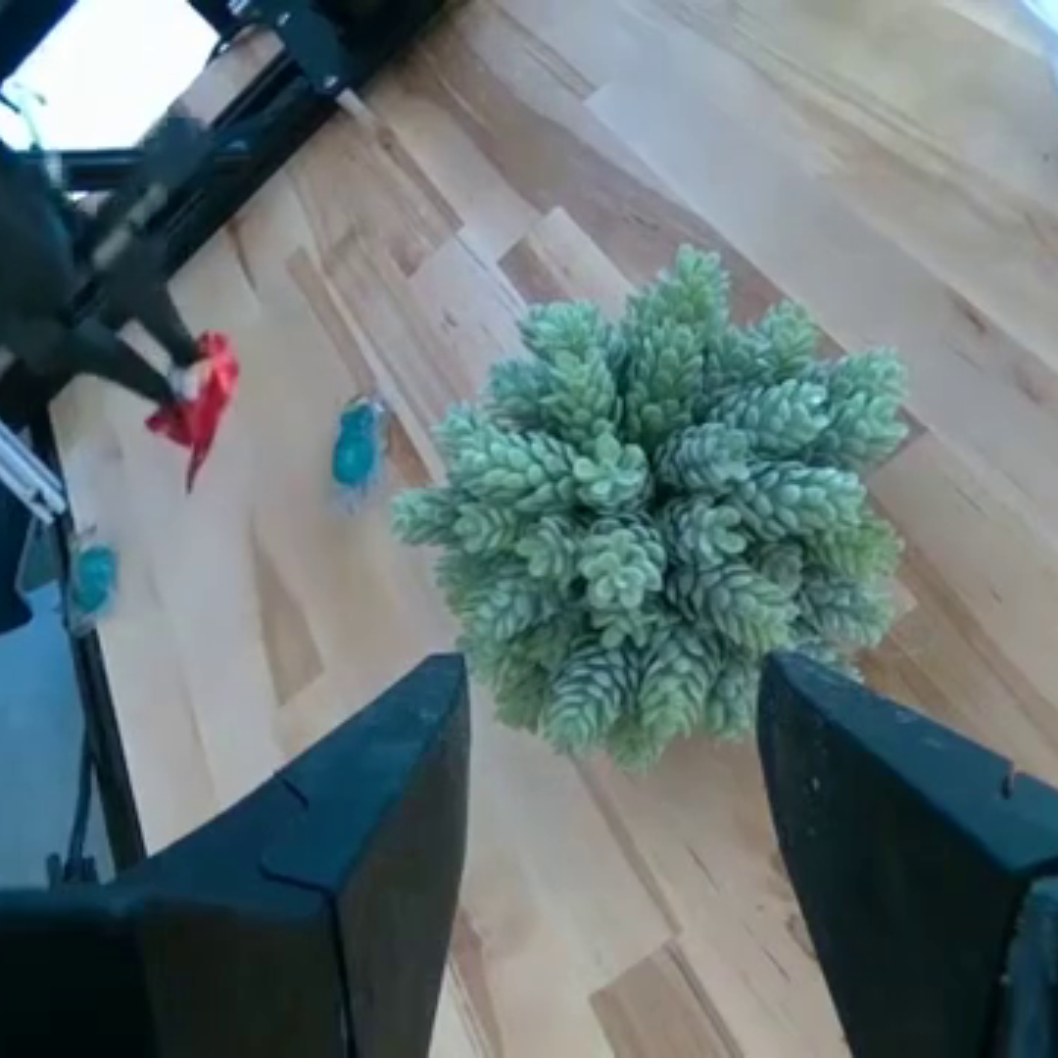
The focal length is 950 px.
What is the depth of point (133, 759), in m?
0.505
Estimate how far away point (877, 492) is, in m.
0.350
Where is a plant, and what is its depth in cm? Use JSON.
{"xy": [653, 527], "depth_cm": 25.2}
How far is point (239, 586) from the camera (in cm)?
51.1
